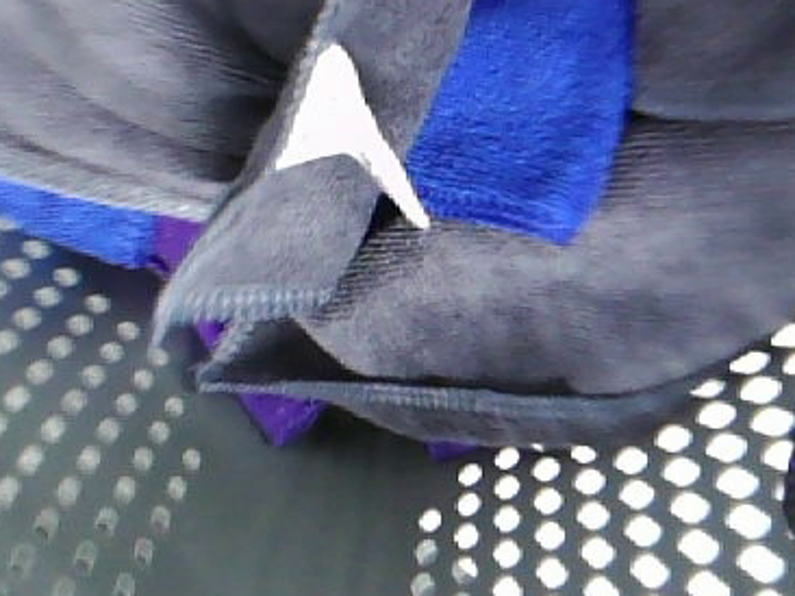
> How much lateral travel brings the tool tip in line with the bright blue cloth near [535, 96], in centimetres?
3.5 cm to the right.
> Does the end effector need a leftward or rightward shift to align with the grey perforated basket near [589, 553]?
Right.
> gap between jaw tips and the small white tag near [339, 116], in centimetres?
About 7.3 cm.
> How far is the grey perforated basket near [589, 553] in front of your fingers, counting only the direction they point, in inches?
About 2.8 in.
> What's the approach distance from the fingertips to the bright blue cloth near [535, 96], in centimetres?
About 10.0 cm.
